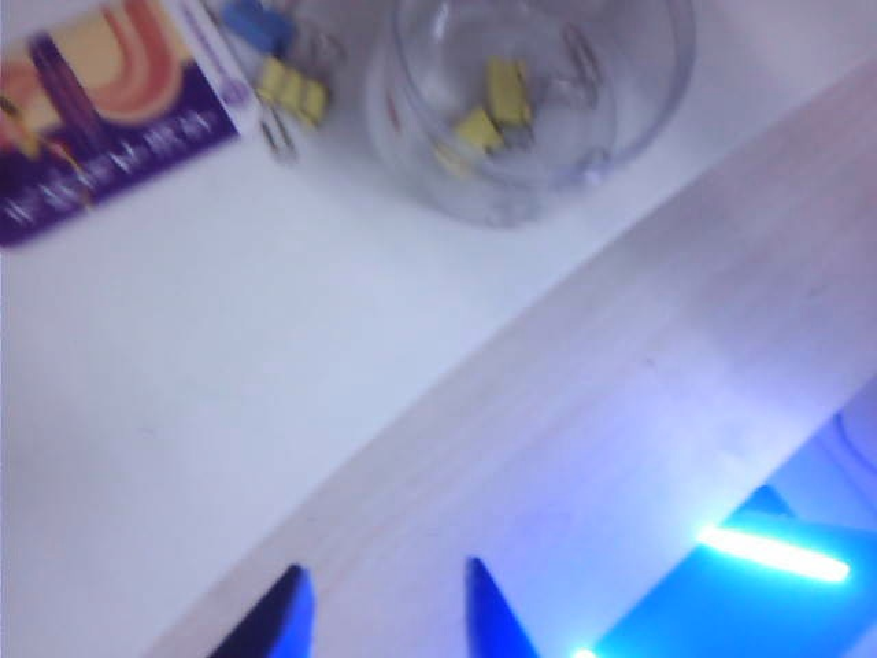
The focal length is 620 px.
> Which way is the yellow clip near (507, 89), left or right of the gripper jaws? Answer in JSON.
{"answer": "right"}
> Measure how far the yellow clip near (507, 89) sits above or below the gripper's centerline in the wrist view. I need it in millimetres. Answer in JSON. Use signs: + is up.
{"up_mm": 42}
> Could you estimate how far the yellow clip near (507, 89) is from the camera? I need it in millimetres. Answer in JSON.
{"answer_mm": 251}
